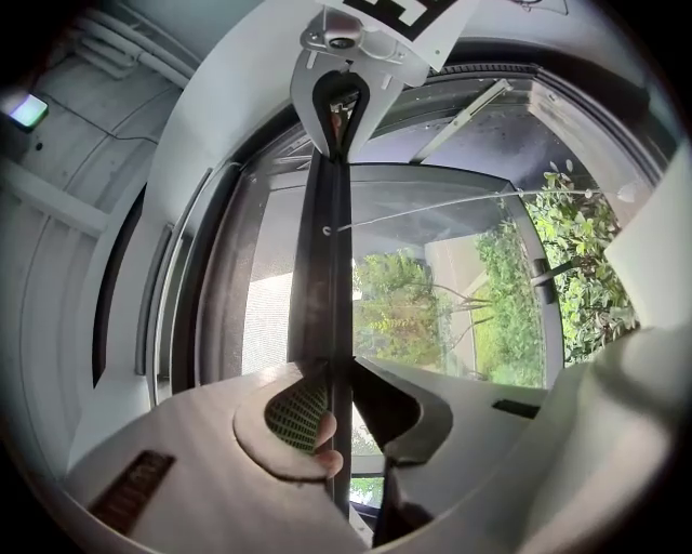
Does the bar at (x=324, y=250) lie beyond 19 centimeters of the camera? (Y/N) N
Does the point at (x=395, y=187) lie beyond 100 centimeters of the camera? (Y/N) N
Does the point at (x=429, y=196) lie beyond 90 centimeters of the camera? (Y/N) N
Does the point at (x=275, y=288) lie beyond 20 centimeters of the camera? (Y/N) Y
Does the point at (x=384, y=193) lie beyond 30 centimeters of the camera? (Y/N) Y
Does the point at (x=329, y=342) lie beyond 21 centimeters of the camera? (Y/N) N
